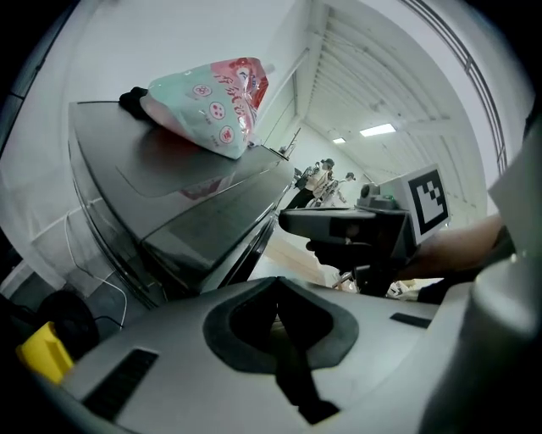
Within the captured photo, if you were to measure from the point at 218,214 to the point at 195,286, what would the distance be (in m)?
0.047

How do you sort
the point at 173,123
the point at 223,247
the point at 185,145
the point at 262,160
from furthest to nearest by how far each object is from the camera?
1. the point at 262,160
2. the point at 185,145
3. the point at 173,123
4. the point at 223,247

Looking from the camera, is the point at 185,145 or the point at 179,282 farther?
the point at 185,145

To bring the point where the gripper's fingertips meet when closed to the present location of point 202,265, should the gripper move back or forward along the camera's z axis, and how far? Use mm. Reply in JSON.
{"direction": "back", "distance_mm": 57}

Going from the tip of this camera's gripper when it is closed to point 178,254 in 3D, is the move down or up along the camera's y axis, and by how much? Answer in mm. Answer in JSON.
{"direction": "up", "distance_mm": 36}

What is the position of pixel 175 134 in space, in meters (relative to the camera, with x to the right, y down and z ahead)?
(-0.134, -0.111, 0.132)

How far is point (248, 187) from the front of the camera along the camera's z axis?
0.450 feet

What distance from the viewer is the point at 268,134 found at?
3088 millimetres

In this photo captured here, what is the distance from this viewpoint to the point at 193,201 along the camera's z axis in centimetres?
7.6

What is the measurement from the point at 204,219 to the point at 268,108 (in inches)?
86.91

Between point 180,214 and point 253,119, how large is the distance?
0.231m

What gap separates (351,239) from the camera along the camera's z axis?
0.395 feet

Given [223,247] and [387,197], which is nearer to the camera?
[223,247]

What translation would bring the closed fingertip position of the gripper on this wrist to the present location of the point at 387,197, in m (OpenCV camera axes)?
(0.114, -0.072, 0.001)

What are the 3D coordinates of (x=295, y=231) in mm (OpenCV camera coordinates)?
(22, 18, 134)

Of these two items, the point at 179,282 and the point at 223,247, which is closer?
the point at 179,282

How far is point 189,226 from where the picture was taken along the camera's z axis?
0.061 meters

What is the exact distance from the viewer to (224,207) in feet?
0.298

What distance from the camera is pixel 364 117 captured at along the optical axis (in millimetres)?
2098

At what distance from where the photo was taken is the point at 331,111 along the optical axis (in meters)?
2.869

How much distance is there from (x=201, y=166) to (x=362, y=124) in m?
3.900

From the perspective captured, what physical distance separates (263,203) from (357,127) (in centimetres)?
411.9

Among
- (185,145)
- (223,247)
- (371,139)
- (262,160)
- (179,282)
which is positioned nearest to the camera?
(179,282)

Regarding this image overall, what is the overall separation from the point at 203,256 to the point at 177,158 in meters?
0.106

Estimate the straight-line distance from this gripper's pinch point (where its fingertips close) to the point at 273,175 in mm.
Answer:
180

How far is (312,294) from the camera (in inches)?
2.93

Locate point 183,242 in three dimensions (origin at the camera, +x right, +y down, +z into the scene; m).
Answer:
(-0.044, 0.013, 0.053)
